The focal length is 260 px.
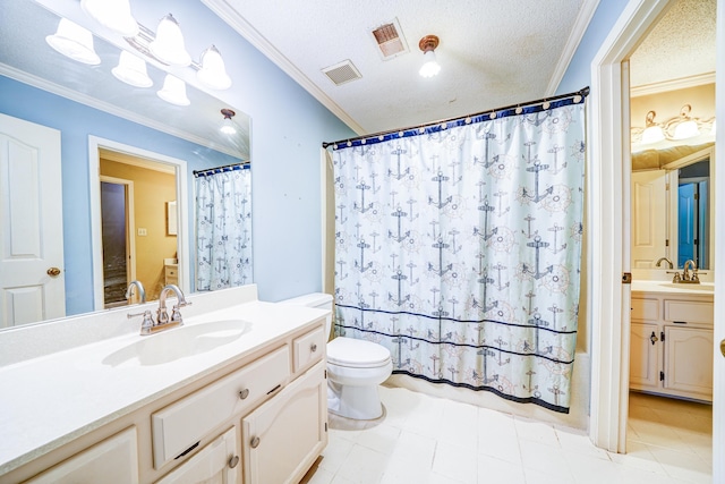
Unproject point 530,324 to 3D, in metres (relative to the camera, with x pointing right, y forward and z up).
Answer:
(1.01, 1.57, -0.50)

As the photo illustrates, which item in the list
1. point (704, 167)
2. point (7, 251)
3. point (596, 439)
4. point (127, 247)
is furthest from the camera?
point (704, 167)

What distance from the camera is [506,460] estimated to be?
130 centimetres

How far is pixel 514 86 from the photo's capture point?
2.00 m

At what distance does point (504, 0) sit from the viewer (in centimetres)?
130

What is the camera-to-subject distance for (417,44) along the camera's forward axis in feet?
5.15

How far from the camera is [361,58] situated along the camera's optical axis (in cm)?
169

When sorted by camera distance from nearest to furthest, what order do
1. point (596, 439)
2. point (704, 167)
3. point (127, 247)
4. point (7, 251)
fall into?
point (7, 251)
point (127, 247)
point (596, 439)
point (704, 167)

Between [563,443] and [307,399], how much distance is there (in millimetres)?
1402

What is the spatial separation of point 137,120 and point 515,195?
194 cm

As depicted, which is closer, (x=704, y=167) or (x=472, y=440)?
(x=472, y=440)

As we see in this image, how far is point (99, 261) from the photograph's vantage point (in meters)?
0.96

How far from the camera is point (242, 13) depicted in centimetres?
138

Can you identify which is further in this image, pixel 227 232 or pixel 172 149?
pixel 227 232

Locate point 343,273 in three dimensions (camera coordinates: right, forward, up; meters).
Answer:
(-0.15, 2.10, -0.26)

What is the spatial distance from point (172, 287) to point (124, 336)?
222mm

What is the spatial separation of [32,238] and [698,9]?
3.06 meters

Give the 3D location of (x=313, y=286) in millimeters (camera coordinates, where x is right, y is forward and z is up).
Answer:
(-391, 2064, -350)

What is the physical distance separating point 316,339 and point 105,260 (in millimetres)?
870

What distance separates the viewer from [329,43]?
1572mm

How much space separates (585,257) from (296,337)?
5.36 ft

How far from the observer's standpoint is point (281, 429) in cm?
99

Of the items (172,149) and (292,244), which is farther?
(292,244)
